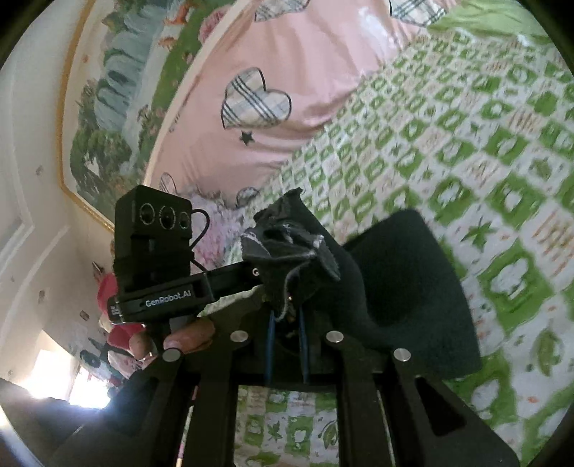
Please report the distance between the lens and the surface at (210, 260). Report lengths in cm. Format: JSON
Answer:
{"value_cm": 65.0}
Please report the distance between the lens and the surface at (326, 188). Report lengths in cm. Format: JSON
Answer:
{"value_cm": 39.5}
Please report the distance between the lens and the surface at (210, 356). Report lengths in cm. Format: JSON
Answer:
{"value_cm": 6.6}
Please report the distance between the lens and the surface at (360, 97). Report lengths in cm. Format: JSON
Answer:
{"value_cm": 41.3}
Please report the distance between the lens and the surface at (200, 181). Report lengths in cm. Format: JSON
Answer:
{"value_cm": 68.4}
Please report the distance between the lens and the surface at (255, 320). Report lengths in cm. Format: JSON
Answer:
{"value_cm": 8.9}
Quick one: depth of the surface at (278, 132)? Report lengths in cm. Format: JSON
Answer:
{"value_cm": 53.7}
